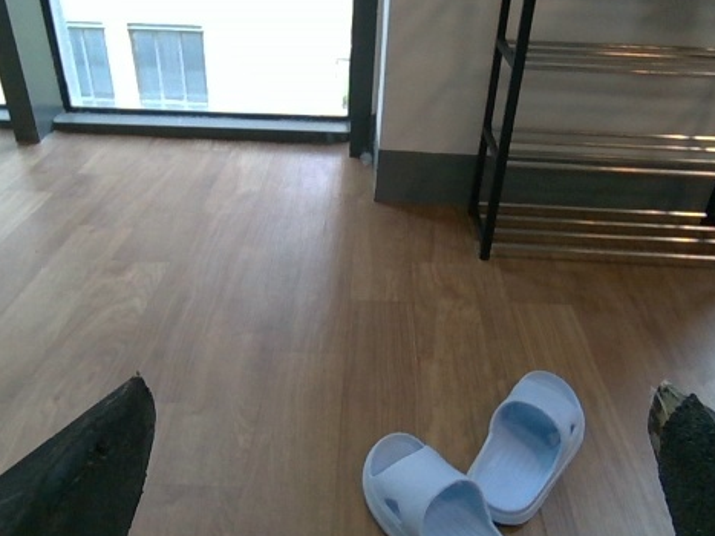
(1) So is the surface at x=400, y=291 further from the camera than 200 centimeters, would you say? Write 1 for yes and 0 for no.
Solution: 0
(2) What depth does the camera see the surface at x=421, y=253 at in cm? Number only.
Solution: 114.4
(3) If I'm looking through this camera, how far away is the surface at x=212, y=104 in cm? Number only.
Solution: 178.3
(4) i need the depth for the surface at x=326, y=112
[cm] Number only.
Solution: 178.3
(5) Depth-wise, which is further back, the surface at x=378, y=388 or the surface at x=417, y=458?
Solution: surface at x=378, y=388
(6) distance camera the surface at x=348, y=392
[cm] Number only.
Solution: 81.7
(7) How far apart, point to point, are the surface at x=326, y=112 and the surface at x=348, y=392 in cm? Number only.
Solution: 115.0
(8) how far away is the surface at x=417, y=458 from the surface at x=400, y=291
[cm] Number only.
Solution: 41.3
